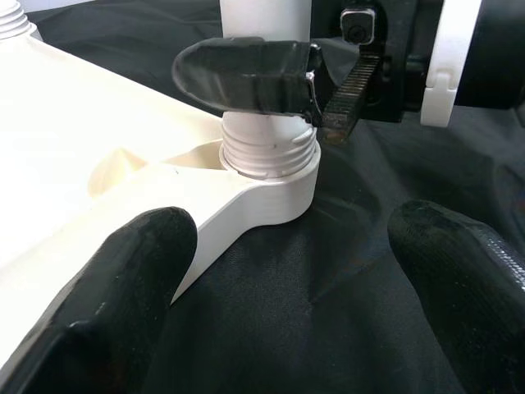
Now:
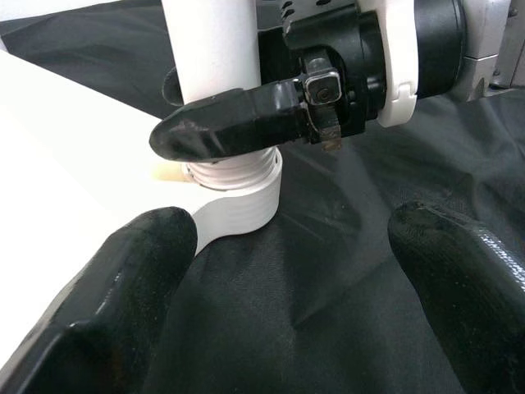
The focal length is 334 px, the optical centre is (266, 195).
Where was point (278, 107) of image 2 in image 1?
moved
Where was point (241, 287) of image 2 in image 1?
[273, 274]
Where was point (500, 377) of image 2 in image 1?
on the gripper
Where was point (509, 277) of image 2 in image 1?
on the gripper
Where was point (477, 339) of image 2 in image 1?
on the gripper
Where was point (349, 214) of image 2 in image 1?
[374, 201]
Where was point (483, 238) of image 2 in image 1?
on the gripper
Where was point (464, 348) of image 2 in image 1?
on the gripper
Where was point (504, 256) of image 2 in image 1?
on the gripper
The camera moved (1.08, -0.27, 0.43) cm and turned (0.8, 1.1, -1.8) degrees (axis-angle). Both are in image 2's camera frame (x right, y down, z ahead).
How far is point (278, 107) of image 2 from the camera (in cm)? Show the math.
Match in image 1: it moved, so can't triangulate
Estimated depth ≈ 11.3 cm
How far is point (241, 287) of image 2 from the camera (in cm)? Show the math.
Match in image 1: (273, 274)
Lens distortion: small
Without the rotation = (273, 274) rotated by (-0.8, -1.1, 1.8) degrees = (264, 279)
Shift in x = 264 - 241 = 23 px
Pixels from centre = 264 - 266 = -2 px
Depth = (focal length · move right - pixels from centre · move ahead) / shift = (334 · 1.08 - (-2) · 0.43) / 23 = (360.72 - (-0.86)) / 23 = 361.58 / 23 = 15.7 cm
